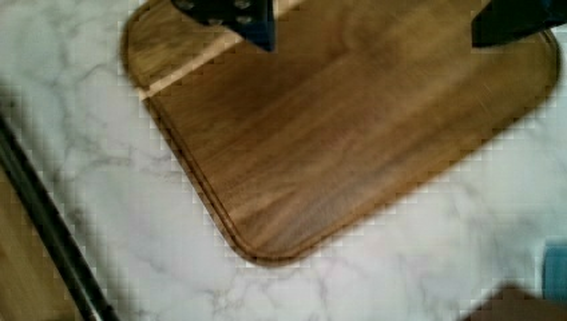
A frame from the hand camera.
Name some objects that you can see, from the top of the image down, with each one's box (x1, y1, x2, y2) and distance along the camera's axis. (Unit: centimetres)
- wooden cutting board: [122, 0, 559, 265]; 42.2 cm
- brown object: [0, 169, 82, 321]; 35.9 cm

